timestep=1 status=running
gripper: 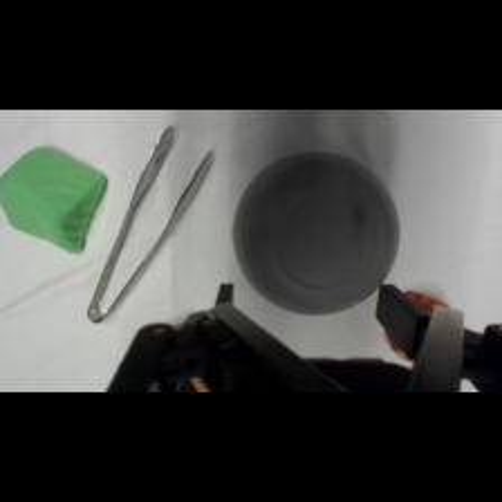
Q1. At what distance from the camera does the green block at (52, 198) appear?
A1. ~0.265 meters

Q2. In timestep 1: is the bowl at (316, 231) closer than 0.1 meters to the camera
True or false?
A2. false

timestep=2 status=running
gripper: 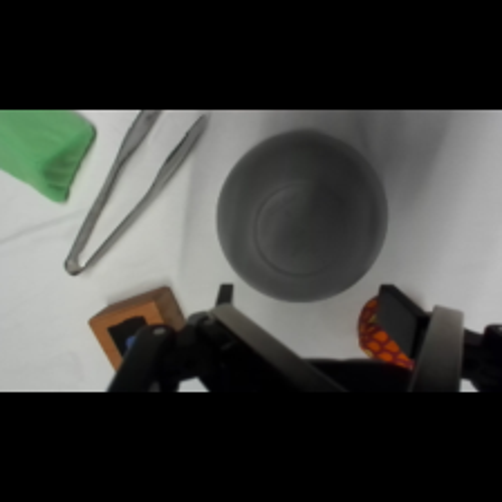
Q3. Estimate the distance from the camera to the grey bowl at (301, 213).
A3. ~0.227 meters

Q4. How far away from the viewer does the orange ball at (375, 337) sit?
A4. ~0.265 meters

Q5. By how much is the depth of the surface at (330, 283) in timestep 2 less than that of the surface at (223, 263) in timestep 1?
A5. 0.066 meters

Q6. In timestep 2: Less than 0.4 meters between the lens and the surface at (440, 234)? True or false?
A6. true

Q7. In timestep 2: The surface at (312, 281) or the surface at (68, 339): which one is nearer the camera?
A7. the surface at (312, 281)

